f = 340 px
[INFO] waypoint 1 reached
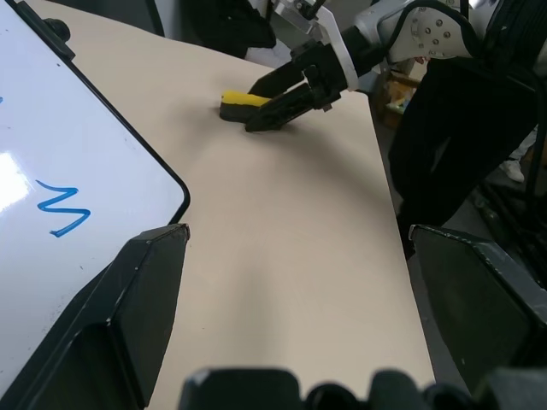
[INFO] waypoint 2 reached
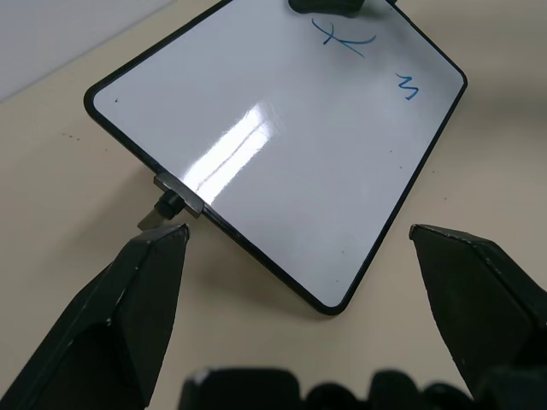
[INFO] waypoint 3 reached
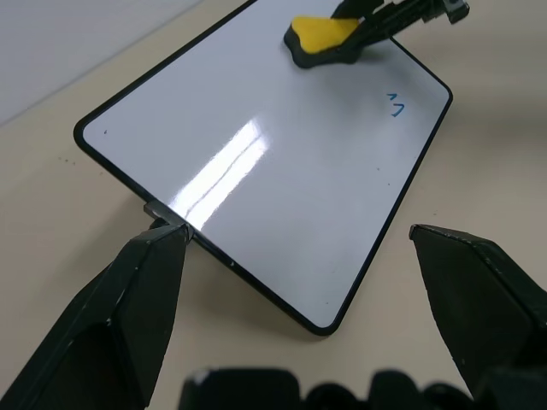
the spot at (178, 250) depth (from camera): 9.5 cm
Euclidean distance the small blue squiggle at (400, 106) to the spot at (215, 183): 18.5 cm
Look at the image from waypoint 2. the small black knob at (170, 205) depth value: 19.6 cm
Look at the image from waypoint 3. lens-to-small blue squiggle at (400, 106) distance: 29.6 cm
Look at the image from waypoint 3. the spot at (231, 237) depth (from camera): 21.1 cm
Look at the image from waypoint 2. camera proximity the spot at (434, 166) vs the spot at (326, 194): The spot at (326, 194)
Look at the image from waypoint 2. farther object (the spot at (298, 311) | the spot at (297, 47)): The spot at (297, 47)
